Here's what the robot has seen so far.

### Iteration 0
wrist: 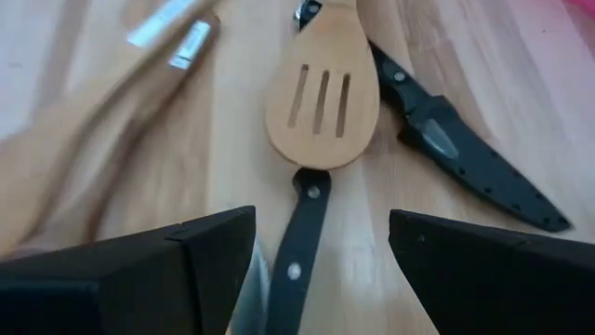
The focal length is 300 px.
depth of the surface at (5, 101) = 17.6cm
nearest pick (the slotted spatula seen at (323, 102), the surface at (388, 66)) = the slotted spatula seen at (323, 102)
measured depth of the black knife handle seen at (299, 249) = 13.8cm

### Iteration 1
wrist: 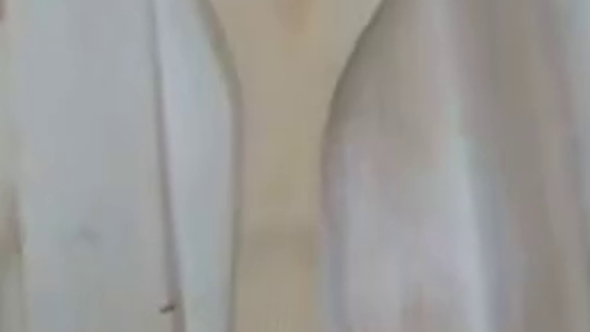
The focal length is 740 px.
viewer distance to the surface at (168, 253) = 20.7cm
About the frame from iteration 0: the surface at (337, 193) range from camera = 16.2cm

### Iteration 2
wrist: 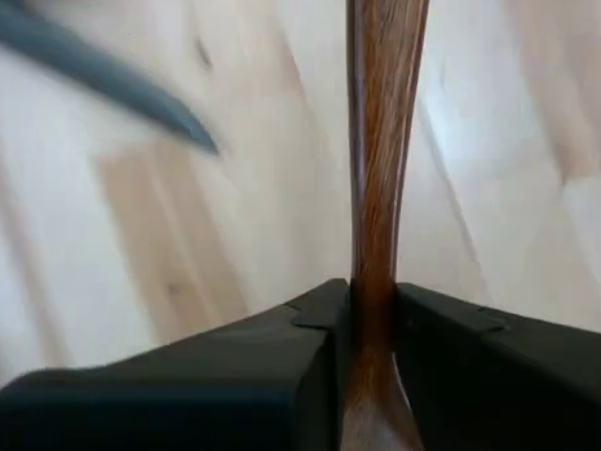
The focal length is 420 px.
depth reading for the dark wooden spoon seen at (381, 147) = 9.5cm
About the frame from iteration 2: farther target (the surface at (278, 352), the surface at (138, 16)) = the surface at (138, 16)
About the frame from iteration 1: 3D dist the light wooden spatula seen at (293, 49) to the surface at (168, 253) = 7.1cm
